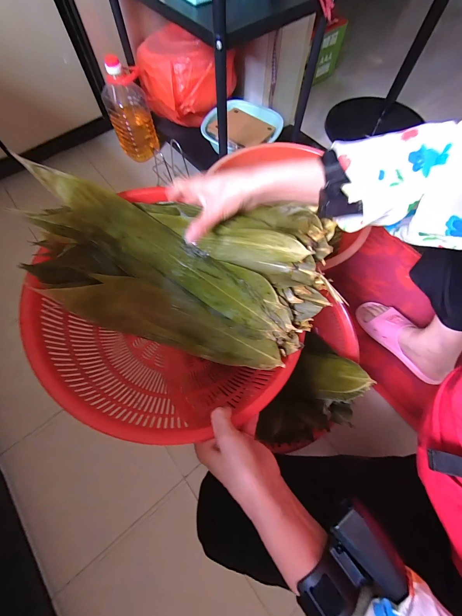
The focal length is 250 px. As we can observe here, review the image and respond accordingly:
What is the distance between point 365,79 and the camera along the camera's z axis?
3.472ft

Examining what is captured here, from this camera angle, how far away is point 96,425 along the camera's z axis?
267 millimetres

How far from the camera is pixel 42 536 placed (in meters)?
0.512

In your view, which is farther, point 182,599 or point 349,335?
point 182,599

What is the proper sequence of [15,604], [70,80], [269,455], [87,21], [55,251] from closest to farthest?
[269,455]
[55,251]
[15,604]
[87,21]
[70,80]

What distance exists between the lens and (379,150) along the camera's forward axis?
0.270 metres

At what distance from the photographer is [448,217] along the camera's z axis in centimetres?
25.3

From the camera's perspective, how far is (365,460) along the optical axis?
392mm

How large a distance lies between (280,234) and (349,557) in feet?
1.119

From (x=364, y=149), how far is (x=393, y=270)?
1.874 feet

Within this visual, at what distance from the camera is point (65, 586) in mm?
481

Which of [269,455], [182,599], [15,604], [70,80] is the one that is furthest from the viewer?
[70,80]

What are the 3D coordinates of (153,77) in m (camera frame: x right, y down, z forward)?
(-0.230, -0.690, 0.753)

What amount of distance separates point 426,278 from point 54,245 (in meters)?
0.675

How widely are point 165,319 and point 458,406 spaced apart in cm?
43.5

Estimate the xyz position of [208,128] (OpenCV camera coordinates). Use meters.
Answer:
(-0.068, -0.548, 0.769)

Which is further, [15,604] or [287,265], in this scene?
[15,604]

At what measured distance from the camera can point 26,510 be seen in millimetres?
523

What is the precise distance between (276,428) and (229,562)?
180 millimetres

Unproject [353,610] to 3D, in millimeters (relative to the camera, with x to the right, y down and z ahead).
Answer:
(97, 239, 199)

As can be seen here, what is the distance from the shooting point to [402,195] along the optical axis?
0.872ft

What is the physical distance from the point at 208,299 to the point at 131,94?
2.832 feet

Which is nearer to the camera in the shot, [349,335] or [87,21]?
[349,335]
